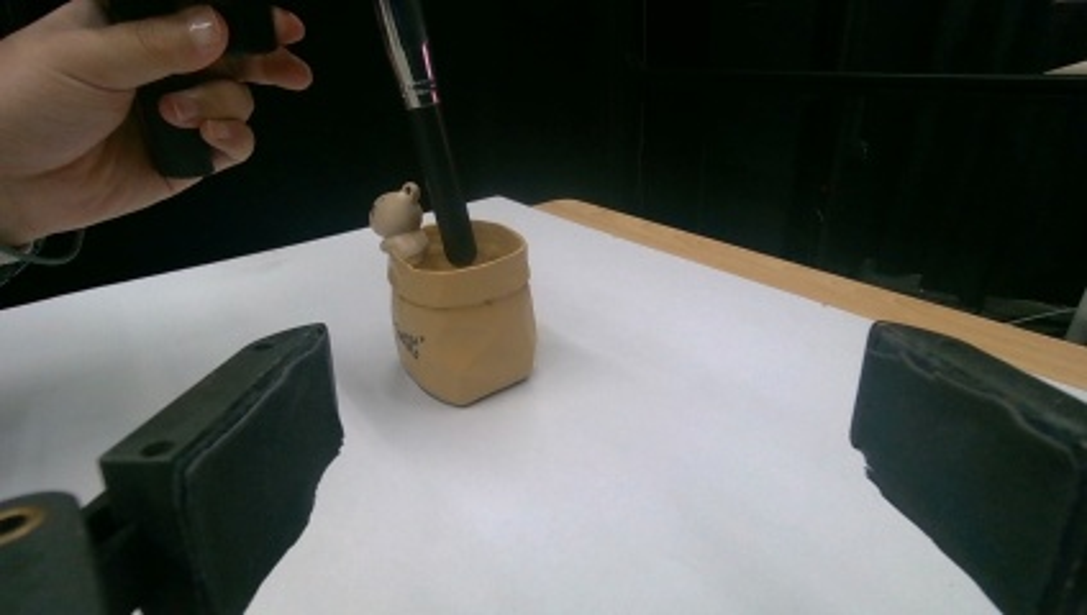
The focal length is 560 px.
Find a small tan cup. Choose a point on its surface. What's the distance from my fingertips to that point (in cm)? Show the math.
Where the fingertips would meet: pixel (586, 339), depth ≈ 11.2 cm
Small tan cup: pixel (462, 306), depth ≈ 26.7 cm
Ahead = object depth - fingertip depth = 26.7 - 11.2 = 15.5 cm
Right of the fingertips ≈ -4.7 cm
Down from the fingertips ≈ -0.7 cm
Straight-line distance = √(ahead² + right² + down²) = √(15.5² + (-4.7)² + (-0.7)²) = 16.2 cm
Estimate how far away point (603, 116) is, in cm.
147.6
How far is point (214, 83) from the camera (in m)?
0.255
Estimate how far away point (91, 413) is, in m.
0.295
